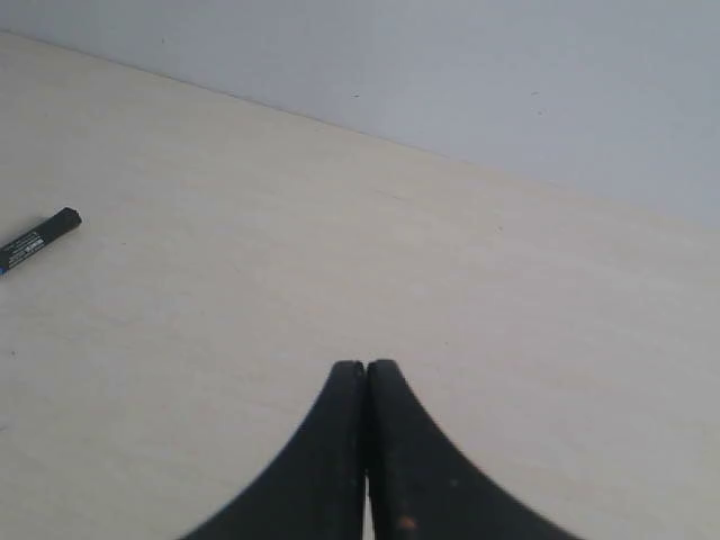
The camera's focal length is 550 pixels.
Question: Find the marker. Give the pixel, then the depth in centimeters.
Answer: (41, 237), 37.5 centimeters

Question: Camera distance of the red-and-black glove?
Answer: Red-and-black glove not found.

